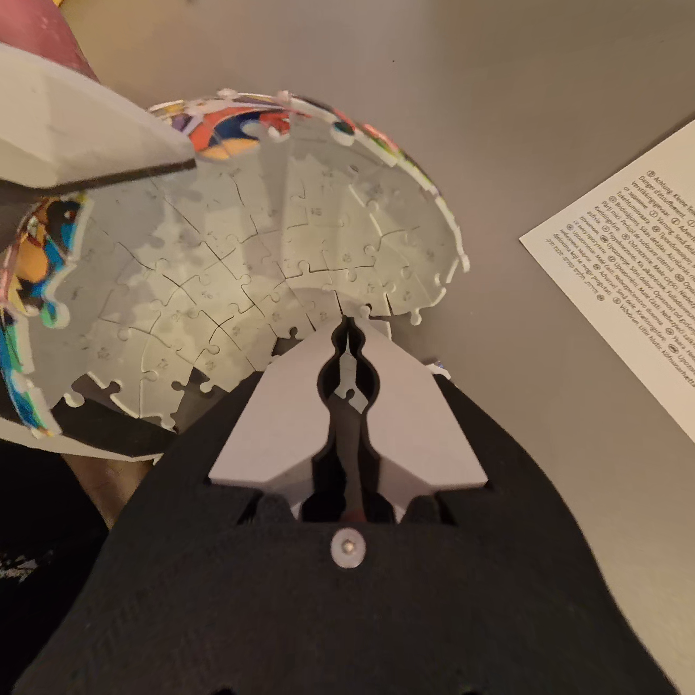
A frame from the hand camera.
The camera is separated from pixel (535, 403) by 0.130m.
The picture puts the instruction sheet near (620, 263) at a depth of 0.125m.
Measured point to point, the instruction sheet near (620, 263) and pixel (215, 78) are 0.272m apart.
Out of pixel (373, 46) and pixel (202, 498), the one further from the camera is pixel (373, 46).
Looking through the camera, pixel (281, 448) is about 0.071m away.
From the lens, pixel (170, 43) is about 0.221m away.
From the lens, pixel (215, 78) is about 0.205m away.
